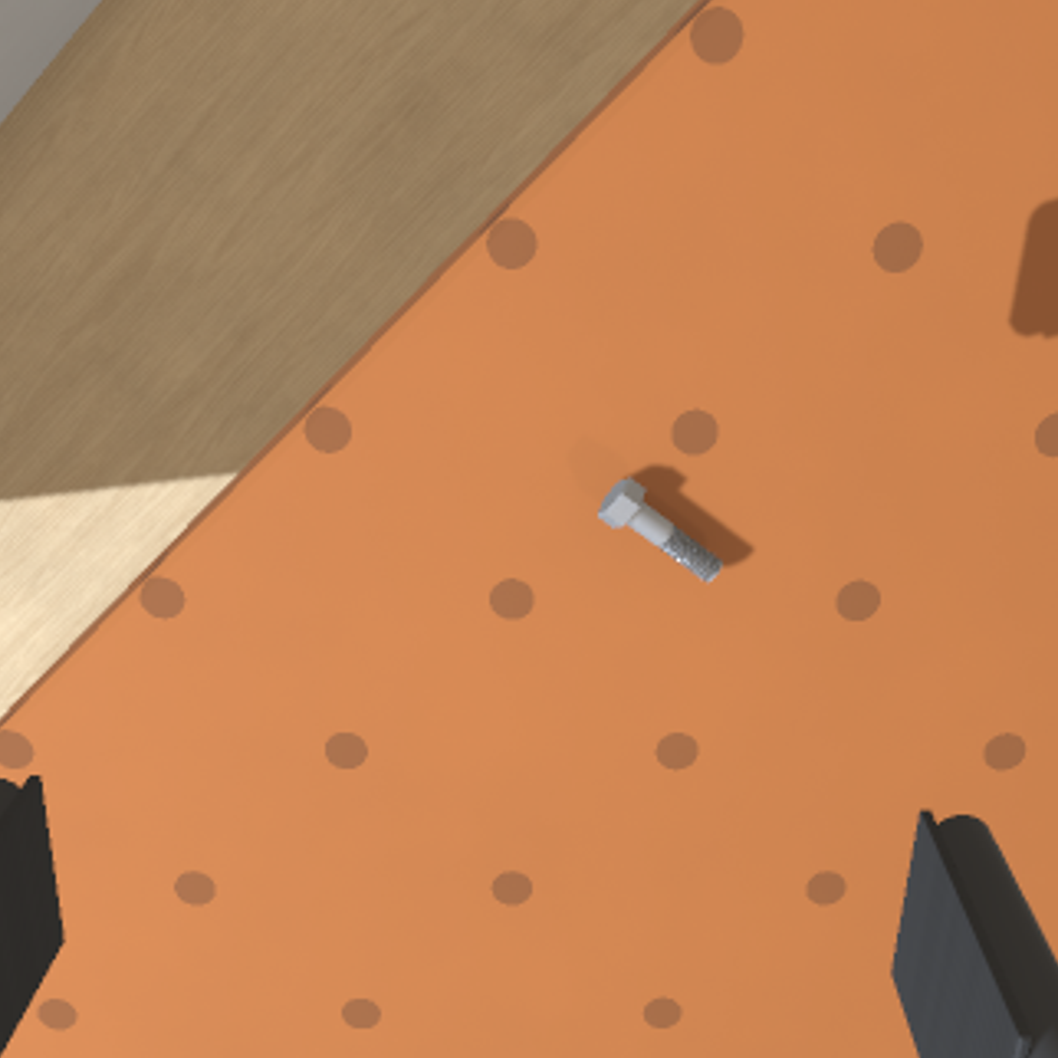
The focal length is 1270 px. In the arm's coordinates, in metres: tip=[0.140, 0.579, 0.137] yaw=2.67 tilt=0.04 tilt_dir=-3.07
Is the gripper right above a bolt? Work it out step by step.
Bolt: pixel (655, 530)
Spot straight below the gripper: (502, 500)
Offset right in the picture ≈ 0.032 m
Offset up in the picture ≈ -0.004 m
Picture right, in the arm's axes = (cos(yaw), sin(yaw)) = (cos(2.67), sin(2.67)) = (-0.891, 0.454)
Picture up, in the arm's axes = (-sin(yaw), cos(yaw)) = (-0.454, -0.891)
Move = offset right * picture right + offset up * picture up = 0.032 * (-0.891, 0.454) + (-0.004) * (-0.454, -0.891) = (-0.027, 0.018) m
Target = tip + move = (0.140, 0.579) + (-0.027, 0.018) = (0.113, 0.597) m
Length of the move = sqrt((-0.027)^2 + 0.018^2) = 0.032 m
Lined up (within 0.02 m)? 0.032 >= 0.02, so no
